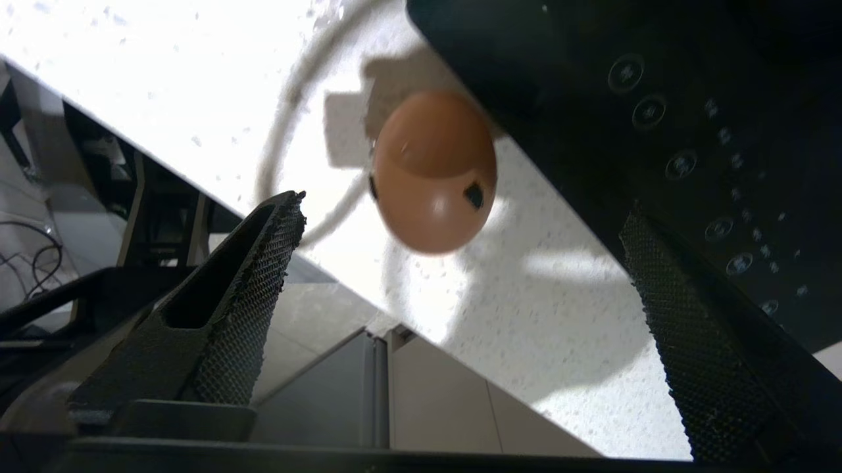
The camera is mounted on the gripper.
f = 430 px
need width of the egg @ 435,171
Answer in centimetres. Approximately 4.0 cm.
